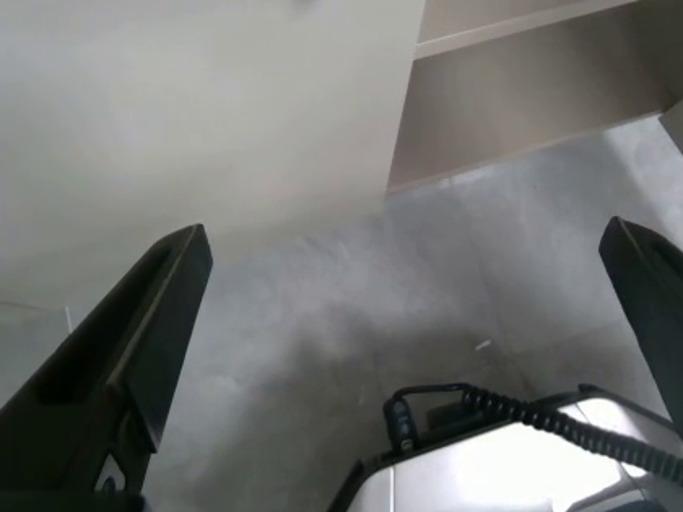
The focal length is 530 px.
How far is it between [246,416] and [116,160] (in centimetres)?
43.3

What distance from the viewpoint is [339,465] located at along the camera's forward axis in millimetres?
670

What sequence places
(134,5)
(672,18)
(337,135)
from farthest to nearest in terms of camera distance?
(672,18), (337,135), (134,5)

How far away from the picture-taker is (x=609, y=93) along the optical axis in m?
0.614

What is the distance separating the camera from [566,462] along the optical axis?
0.438m

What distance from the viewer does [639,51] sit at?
0.620 meters

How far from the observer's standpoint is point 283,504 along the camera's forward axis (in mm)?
664

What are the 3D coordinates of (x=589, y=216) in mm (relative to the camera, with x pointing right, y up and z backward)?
(344, 54, -722)

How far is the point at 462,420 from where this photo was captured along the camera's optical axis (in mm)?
456

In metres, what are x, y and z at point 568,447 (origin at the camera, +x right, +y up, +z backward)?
(0.190, -0.160, -0.432)

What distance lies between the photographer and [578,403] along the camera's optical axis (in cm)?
44.5

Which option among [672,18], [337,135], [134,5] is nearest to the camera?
[134,5]

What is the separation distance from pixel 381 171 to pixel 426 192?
0.725 ft

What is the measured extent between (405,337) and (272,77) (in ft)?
1.525

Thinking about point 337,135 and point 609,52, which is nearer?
point 337,135

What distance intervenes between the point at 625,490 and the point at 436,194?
41.4 centimetres

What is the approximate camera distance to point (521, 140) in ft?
1.976

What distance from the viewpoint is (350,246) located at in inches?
27.71

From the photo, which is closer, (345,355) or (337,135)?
(337,135)

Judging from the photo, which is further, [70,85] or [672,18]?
[672,18]

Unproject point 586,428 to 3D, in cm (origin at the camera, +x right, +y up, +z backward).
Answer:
(20.3, -14.3, -42.8)

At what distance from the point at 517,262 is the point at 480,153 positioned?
186mm

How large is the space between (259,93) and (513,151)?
38.6 centimetres
